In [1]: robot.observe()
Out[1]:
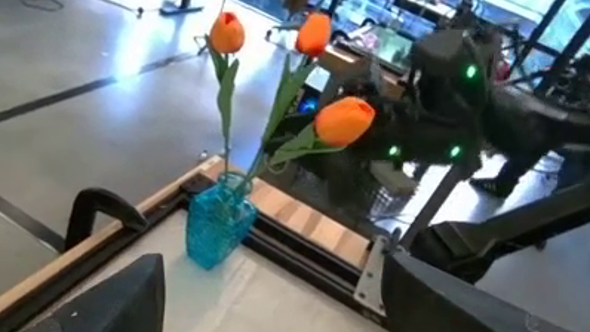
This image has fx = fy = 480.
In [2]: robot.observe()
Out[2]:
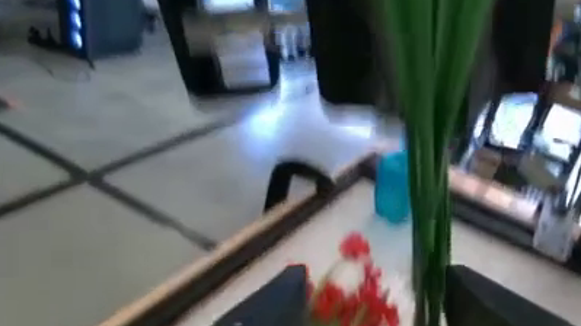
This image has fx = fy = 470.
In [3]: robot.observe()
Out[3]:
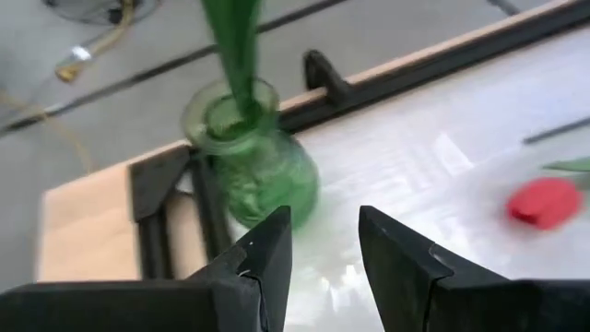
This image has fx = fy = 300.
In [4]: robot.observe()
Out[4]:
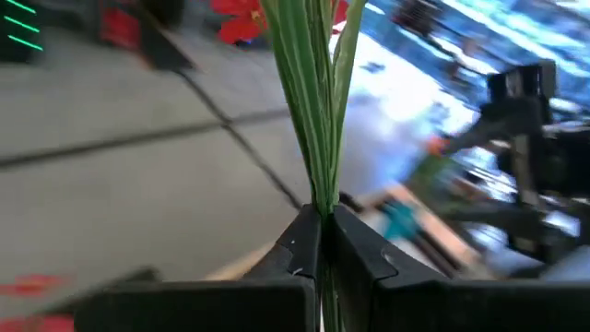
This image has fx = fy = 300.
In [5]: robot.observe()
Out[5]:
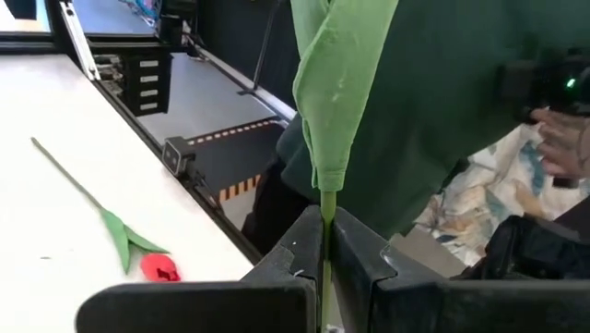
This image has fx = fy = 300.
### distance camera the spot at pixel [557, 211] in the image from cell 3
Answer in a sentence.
The camera sees the spot at pixel [557, 211] in the image from cell 3 at a depth of 0.215 m.

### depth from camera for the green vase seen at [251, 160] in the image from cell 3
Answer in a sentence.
The depth of the green vase seen at [251, 160] in the image from cell 3 is 0.171 m.

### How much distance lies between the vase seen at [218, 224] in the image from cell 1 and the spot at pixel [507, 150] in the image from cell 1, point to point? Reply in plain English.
Straight-line distance, the vase seen at [218, 224] in the image from cell 1 to the spot at pixel [507, 150] in the image from cell 1: 0.320 m.

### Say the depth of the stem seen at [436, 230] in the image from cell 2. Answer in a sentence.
From where the picture was taken, the stem seen at [436, 230] in the image from cell 2 is about 0.096 m away.

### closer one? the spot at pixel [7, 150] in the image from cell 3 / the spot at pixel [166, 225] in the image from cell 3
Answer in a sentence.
The nearer to the camera, of the spot at pixel [7, 150] in the image from cell 3 and the spot at pixel [166, 225] in the image from cell 3, is the spot at pixel [166, 225] in the image from cell 3.

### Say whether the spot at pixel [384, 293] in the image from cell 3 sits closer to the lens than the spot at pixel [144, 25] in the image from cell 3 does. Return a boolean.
True

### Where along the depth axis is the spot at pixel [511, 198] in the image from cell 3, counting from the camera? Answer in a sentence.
Measured from the camera, the spot at pixel [511, 198] in the image from cell 3 is 0.229 m away.

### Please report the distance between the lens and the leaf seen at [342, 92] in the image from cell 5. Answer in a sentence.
The leaf seen at [342, 92] in the image from cell 5 is at a depth of 0.087 m.

